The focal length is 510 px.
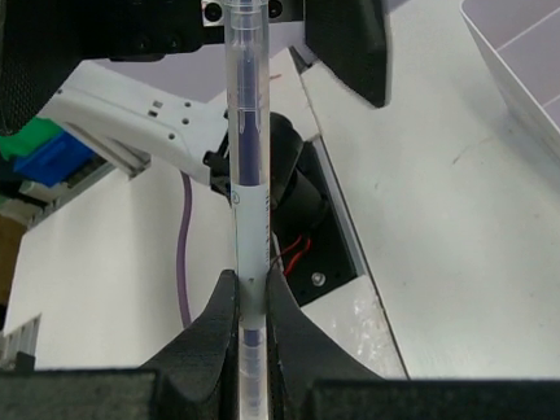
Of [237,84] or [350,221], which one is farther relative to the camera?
[350,221]

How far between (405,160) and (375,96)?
43.8 cm

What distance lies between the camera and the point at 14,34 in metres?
0.106

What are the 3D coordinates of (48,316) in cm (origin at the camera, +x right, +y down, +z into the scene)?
(-35.0, 16.2, 75.5)

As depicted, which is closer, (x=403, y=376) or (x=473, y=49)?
(x=403, y=376)

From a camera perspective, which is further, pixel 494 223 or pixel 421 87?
pixel 421 87

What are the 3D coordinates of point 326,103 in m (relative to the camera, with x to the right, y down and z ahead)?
(0.057, -0.134, 0.640)

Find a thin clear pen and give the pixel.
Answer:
(246,147)

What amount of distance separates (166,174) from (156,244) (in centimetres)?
12.3

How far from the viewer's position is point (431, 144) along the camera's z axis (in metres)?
0.517

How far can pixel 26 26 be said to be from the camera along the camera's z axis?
113 mm

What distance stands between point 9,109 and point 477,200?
0.425 m

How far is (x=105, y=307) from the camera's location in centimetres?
68.6

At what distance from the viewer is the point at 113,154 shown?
773 millimetres

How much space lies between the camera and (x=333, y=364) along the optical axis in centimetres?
7.9

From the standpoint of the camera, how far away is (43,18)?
0.126 meters

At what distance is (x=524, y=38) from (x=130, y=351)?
0.525 metres

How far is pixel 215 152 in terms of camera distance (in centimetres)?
44.3
